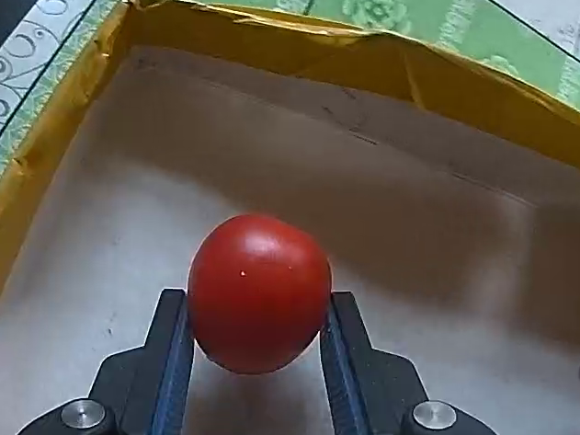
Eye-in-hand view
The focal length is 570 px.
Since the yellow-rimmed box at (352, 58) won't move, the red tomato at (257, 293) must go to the right in the image to meet it.
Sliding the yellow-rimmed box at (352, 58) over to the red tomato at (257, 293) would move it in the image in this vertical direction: down.
